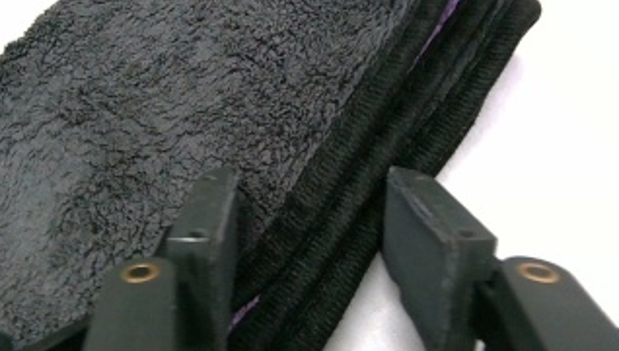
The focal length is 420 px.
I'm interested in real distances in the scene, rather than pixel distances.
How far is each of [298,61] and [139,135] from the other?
4.8cm

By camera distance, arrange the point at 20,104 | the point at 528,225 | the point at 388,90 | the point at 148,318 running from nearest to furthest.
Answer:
the point at 148,318 → the point at 388,90 → the point at 528,225 → the point at 20,104

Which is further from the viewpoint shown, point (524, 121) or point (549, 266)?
point (524, 121)

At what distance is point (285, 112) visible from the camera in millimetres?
100

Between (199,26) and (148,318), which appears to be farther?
(199,26)

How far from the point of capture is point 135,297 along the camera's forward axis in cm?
5.9

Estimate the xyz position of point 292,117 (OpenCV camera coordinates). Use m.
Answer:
(-0.004, -0.013, 0.099)

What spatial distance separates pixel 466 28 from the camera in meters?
0.11

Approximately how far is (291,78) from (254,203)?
3.3cm

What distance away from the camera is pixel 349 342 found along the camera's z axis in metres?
0.11

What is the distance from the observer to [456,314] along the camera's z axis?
72mm

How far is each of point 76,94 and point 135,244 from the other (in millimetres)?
67

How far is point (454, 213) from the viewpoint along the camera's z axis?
0.08m

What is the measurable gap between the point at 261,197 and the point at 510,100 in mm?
80

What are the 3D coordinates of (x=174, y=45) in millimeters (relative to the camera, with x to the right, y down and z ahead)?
(-43, -41, 130)

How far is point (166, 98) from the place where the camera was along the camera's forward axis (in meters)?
0.12

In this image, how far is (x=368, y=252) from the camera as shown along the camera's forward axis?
3.77 inches

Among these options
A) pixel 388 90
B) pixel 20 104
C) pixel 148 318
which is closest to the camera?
pixel 148 318

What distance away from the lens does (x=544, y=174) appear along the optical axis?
123 mm

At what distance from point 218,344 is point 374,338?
0.05 m

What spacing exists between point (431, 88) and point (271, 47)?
0.137 ft

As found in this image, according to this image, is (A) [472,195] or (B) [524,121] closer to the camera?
(A) [472,195]

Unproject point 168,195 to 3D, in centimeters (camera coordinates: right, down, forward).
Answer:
(-3.4, 0.5, 10.0)
